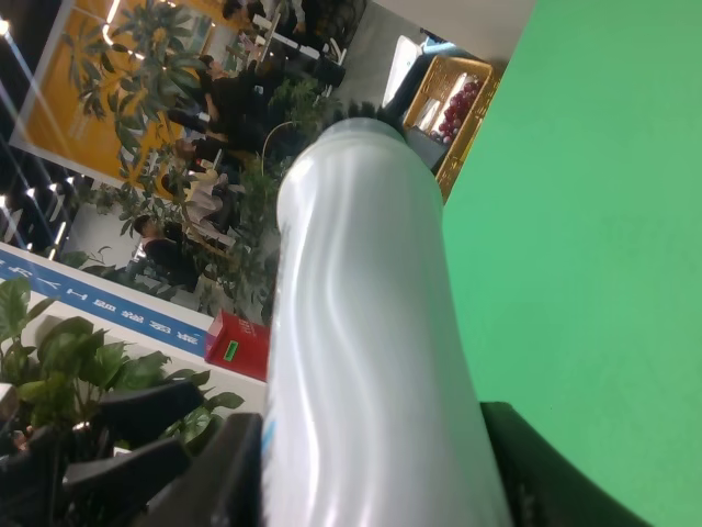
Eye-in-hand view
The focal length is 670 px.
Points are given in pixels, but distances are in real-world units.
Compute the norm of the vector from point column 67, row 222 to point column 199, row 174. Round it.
3 feet
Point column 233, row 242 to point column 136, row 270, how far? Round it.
2 feet
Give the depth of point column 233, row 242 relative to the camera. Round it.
14 feet
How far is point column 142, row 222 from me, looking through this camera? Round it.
14 feet
